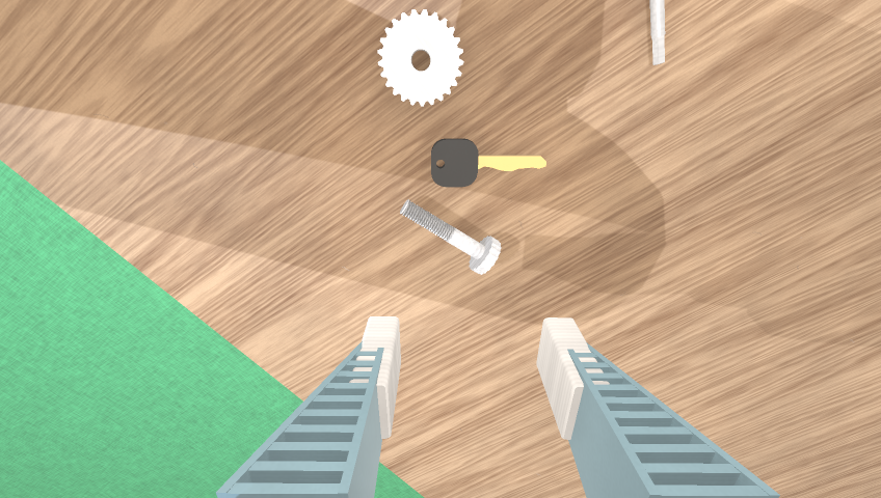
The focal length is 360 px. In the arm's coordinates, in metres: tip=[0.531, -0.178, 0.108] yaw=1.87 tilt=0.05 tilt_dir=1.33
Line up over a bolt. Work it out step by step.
Bolt: at (477, 250)
Spot straight below the gripper: (453, 245)
Gap right in the picture ≈ 0.012 m
Gap up in the picture ≈ -0.003 m
Picture right, in the arm's axes = (cos(yaw), sin(yaw)) = (cos(1.87), sin(1.87)) = (-0.295, 0.956)
Picture up, in the arm's axes = (-sin(yaw), cos(yaw)) = (-0.956, -0.295)
Move = gap right × picture right + gap up × picture up = 0.012 × (-0.295, 0.956) + (-0.003) × (-0.956, -0.295) = (-0.001, 0.012) m
Target = tip + move = (0.531, -0.178) + (-0.001, 0.012) = (0.530, -0.166) m
Length of the move = √((-0.001)² + 0.012²) = 0.012 m
Lined up already (within 0.02 m)? 0.012 < 0.02, so yes
